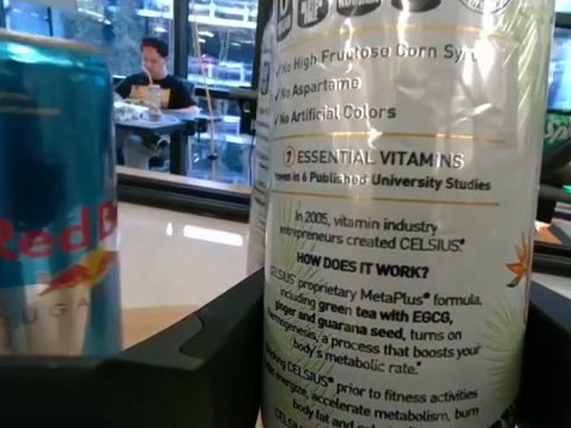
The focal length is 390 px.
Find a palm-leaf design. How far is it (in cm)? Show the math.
Location: (500, 318)
Opposite edges: (496, 397), (506, 300)
Size in the image = √((506 - 496)² + (397 - 300)²) = 98 px
True size ≈ 1.7 cm
Depth = focal length · true size / size in the image = 390 · 1.7 / 98 = 6.8 cm
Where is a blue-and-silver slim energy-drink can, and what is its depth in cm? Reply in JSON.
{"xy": [23, 202], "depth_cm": 10.7}
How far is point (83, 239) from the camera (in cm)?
12.3
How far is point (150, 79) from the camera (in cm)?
257.6
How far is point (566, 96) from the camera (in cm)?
310.3
